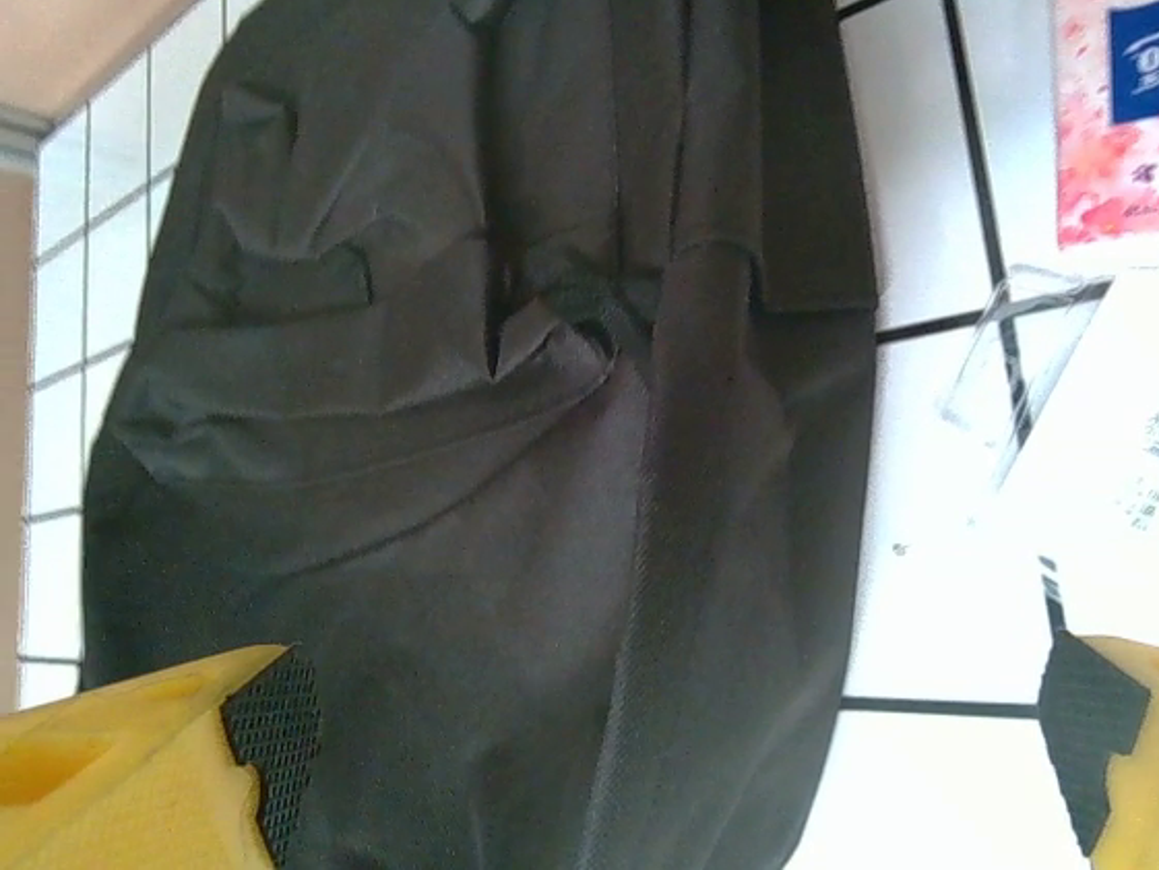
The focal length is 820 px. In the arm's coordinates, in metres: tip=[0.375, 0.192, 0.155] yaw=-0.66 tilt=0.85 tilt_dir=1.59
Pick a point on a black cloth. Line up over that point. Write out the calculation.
Black cloth: pixel (424, 189)
Spot straight below the gripper: (1002, 585)
Gap right in the picture ≈ -0.155 m
Gap up in the picture ≈ 0.126 m
Picture right, in the arm's axes = (cos(yaw), sin(yaw)) = (cos(-0.66), sin(-0.66)) = (0.790, -0.613)
Picture up, in the arm's axes = (-sin(yaw), cos(yaw)) = (0.613, 0.790)
Move = gap right × picture right + gap up × picture up = -0.155 × (0.790, -0.613) + 0.126 × (0.613, 0.790) = (-0.045, 0.195) m
Goal = tip + move = (0.375, 0.192) + (-0.045, 0.195) = (0.330, 0.387) m
Distance to move = √((-0.045)² + 0.195²) = 0.200 m
Already lined up (within 0.02 m)? 0.200 ≥ 0.02, so no
